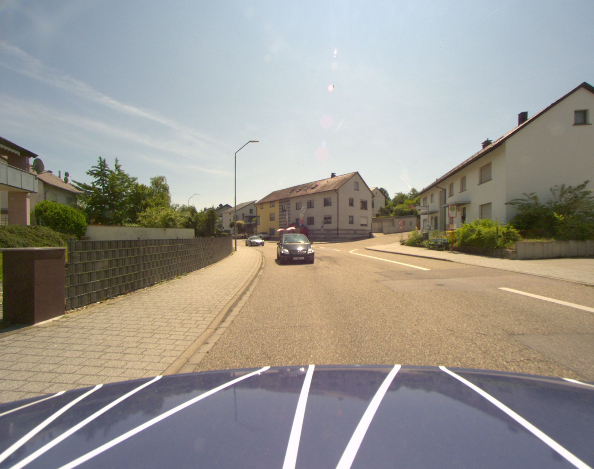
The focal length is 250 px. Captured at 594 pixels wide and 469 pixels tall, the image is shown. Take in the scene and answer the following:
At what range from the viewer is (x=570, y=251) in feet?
36.5

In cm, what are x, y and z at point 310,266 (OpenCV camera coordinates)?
(73, 159, 1273)

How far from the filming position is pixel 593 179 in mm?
13932

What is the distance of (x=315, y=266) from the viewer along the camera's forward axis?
12.5 metres

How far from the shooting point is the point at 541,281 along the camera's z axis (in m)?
7.28

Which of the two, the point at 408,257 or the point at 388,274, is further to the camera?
the point at 408,257

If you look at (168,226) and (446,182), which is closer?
(446,182)

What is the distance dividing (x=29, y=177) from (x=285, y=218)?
3409cm

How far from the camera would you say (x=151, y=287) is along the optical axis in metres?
7.11

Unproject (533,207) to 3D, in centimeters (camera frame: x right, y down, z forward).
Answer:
(1325, -149, 1346)

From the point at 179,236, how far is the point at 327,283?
24.5m

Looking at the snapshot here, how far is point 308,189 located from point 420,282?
3807 cm

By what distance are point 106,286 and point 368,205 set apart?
4045 cm

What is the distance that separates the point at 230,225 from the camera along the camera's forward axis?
217ft

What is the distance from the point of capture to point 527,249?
1079 cm

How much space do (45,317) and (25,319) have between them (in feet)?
0.80

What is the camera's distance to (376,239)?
3601 cm

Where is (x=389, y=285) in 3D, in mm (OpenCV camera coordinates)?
(2850, 1568, 7558)

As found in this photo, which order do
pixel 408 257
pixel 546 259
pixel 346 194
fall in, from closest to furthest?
1. pixel 546 259
2. pixel 408 257
3. pixel 346 194

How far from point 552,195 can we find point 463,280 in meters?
12.2

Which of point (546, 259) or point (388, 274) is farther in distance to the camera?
point (546, 259)

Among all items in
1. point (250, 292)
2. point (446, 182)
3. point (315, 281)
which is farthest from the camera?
point (446, 182)

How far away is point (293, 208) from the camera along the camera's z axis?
46321 mm
